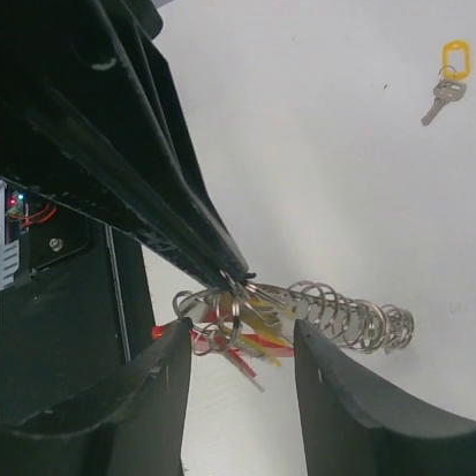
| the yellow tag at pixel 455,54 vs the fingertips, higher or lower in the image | higher |
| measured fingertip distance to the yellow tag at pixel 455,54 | 40 cm |
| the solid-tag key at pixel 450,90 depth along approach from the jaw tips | 30 cm |
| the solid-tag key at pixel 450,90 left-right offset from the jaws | right by 18 cm |
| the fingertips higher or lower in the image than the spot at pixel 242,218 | lower |
